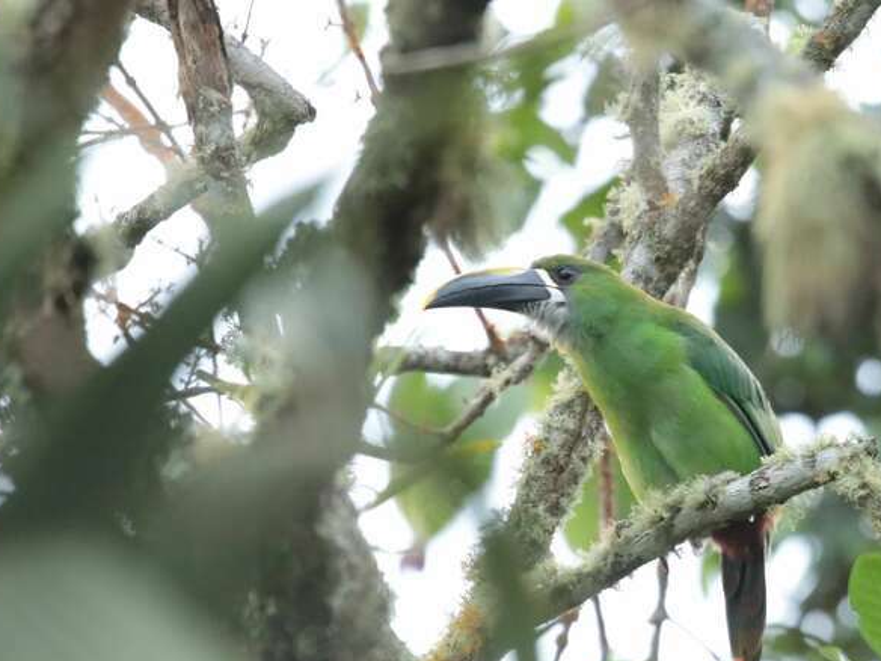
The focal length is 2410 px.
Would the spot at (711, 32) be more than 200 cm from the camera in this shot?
No.

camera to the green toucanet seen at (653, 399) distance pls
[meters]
Depth: 1.367 m.

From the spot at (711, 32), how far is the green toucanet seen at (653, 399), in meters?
Somewhere around 0.516 m.

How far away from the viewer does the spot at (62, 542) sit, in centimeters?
Roughly 65.5 cm.

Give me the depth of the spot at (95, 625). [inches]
Roughly 25.3 in from the viewpoint.

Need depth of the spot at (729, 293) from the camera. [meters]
I'd estimate 1.593 m.

